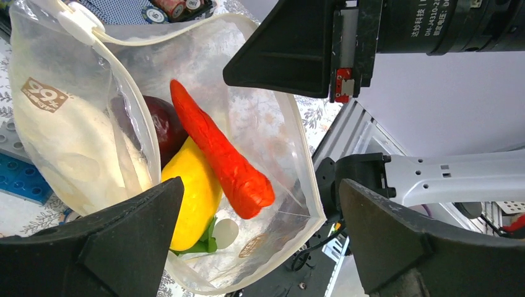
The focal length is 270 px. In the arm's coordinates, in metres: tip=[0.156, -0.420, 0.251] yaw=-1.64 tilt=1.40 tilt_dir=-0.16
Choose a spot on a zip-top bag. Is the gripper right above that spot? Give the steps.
Zip-top bag: pixel (74, 142)
Spot straight below the gripper: (206, 221)
Error right in the picture ~ -0.102 m
Error up in the picture ~ 0.032 m
Picture right, in the arm's axes = (cos(yaw), sin(yaw)) = (cos(-1.64), sin(-1.64)) = (-0.069, -0.998)
Picture up, in the arm's axes = (-sin(yaw), cos(yaw)) = (0.998, -0.069)
Move = error right * picture right + error up * picture up = -0.102 * (-0.069, -0.998) + 0.032 * (0.998, -0.069) = (0.039, 0.100) m
Target = tip + move = (0.156, -0.420) + (0.039, 0.100) = (0.195, -0.320) m
Length of the move = sqrt(0.039**2 + 0.100**2) = 0.107 m
Lined up (within 0.02 m)? 0.107 >= 0.02, so no
